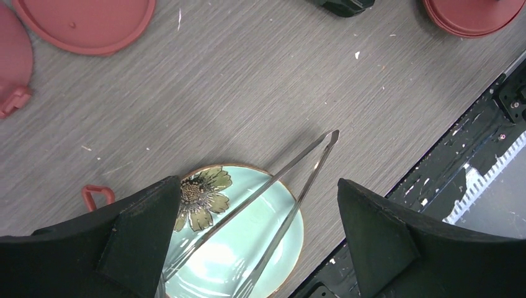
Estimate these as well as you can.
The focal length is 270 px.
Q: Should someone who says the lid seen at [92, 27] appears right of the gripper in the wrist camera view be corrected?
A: Yes
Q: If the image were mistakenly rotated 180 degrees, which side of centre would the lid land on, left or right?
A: Right
